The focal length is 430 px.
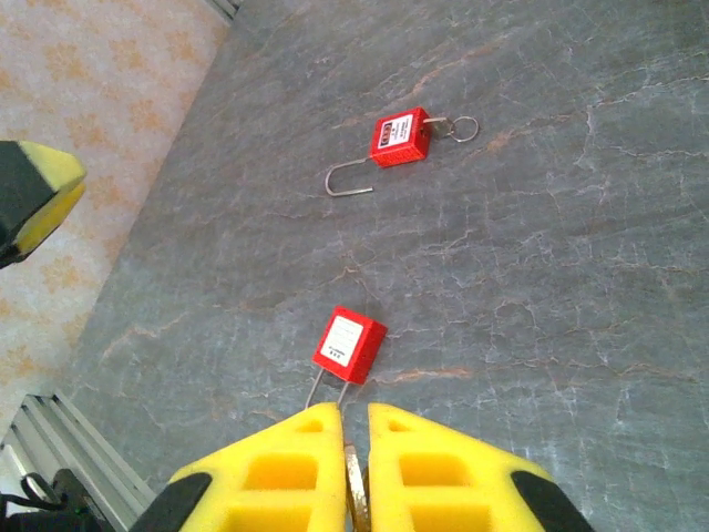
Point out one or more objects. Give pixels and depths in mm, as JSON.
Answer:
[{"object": "counter", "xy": [554, 277], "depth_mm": 257}]

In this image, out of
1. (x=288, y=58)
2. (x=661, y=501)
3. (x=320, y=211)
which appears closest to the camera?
(x=661, y=501)

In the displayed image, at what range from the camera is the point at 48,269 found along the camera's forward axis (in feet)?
2.092

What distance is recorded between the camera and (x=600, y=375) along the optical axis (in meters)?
0.224

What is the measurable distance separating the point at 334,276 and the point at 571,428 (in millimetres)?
206

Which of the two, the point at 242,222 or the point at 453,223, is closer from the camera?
the point at 453,223

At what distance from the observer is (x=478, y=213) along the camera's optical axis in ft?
0.996

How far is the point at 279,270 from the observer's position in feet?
1.333

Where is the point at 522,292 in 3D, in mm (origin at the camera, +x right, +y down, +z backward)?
(100, 18, -265)

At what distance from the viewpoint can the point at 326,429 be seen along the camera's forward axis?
79 millimetres

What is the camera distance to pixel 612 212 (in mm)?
251

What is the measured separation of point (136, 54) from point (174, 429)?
0.595 metres

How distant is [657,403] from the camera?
0.206m

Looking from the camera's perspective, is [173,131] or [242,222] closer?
[242,222]

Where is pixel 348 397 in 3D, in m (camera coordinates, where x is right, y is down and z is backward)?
(-0.008, 0.096, -0.309)

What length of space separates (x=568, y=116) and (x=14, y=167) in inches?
13.61

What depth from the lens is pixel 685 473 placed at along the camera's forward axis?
191mm

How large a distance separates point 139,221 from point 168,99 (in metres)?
0.239
